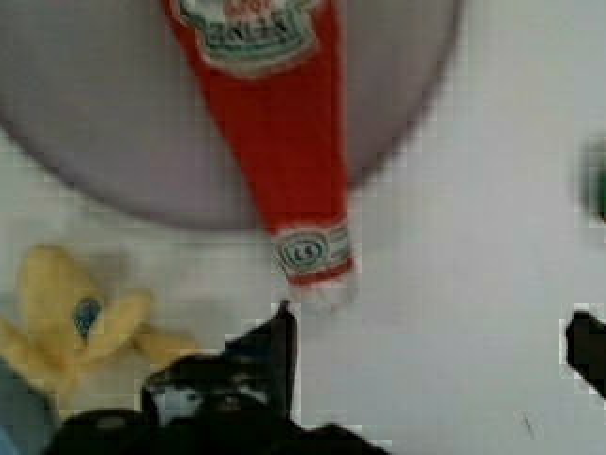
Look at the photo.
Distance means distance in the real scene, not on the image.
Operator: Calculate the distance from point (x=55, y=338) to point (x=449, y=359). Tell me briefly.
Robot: The distance from point (x=55, y=338) to point (x=449, y=359) is 0.185 metres.
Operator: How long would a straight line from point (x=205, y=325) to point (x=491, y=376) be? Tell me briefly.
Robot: The straight-line distance between point (x=205, y=325) and point (x=491, y=376) is 0.141 metres.
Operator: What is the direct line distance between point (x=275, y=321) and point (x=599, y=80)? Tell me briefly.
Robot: From point (x=275, y=321) to point (x=599, y=80) it is 0.243 metres.
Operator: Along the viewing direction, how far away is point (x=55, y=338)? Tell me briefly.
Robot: The camera depth at point (x=55, y=338) is 0.274 metres.
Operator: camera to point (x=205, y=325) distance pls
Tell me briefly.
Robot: The range from the camera to point (x=205, y=325) is 0.293 metres.
